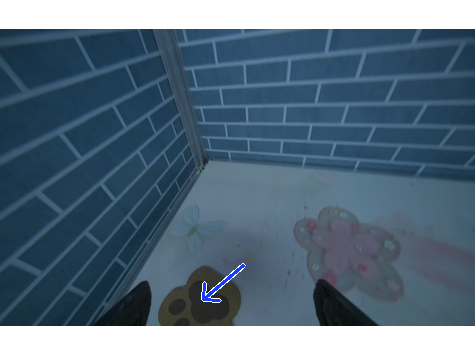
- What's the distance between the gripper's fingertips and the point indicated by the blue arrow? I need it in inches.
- Approximately 7.6 in.
